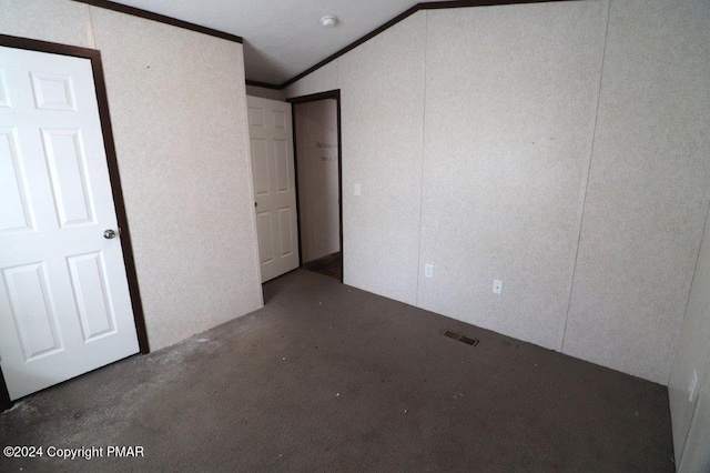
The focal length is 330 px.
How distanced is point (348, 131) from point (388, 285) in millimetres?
1609

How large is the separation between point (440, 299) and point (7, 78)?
128 inches

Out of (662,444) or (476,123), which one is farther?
(476,123)

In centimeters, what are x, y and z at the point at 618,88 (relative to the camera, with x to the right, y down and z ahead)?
(160, -90, 202)

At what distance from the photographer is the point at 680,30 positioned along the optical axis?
1.82 metres

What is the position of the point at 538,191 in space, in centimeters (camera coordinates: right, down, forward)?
(131, -32, 238)

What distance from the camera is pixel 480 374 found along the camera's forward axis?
2.23 meters

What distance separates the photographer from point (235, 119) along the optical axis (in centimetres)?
276

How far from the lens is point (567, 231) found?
2.31 meters

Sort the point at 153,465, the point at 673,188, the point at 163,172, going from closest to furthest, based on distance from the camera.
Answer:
the point at 153,465 → the point at 673,188 → the point at 163,172

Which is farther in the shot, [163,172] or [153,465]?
[163,172]

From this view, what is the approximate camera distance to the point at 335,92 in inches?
132

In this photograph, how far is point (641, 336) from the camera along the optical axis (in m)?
2.14

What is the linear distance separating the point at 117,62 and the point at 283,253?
7.99 feet

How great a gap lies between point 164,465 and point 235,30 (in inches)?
113

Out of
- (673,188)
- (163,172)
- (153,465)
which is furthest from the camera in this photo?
(163,172)

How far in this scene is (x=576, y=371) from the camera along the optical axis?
89.0 inches

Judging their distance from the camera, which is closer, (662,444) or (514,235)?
(662,444)

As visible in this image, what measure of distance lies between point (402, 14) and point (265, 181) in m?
2.06

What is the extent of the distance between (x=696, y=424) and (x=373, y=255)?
8.14 ft

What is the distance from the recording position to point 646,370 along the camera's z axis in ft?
7.09

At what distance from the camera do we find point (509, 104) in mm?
2410

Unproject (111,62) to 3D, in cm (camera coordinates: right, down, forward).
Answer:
(-153, -109, 209)
